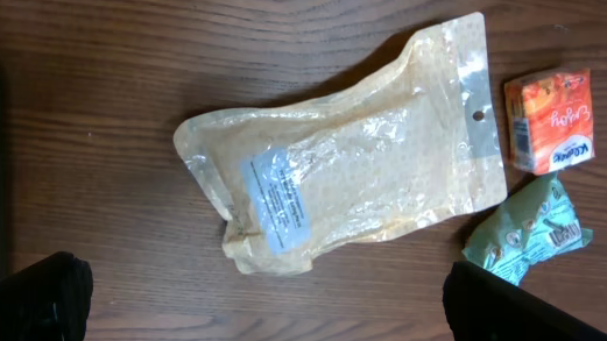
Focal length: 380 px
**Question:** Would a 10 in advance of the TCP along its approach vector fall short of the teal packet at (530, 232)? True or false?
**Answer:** False

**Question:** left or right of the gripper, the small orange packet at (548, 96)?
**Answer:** Right

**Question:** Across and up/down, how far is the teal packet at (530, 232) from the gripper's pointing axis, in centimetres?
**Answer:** 21.1 cm right, 12.2 cm down

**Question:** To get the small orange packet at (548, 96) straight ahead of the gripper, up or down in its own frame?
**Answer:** Down

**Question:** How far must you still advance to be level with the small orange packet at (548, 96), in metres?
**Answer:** 0.196 m

